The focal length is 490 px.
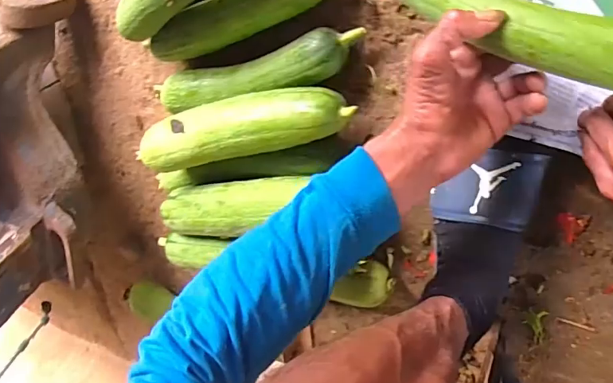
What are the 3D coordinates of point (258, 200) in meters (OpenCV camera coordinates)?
(-0.050, 0.008, 0.512)

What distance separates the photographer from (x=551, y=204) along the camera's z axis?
0.484 meters

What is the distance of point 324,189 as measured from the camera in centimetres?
34.1

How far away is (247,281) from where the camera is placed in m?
0.321

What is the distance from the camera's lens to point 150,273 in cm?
86.3

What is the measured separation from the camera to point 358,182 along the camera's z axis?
34.0 cm

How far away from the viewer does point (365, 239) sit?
0.348m

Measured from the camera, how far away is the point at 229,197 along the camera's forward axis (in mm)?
532

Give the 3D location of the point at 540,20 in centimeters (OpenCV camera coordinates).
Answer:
(14.9, -12.6, 29.9)

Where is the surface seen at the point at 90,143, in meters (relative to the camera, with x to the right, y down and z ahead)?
(-0.382, -0.097, 0.786)

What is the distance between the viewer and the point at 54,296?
1.078 metres

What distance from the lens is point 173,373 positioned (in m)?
0.289
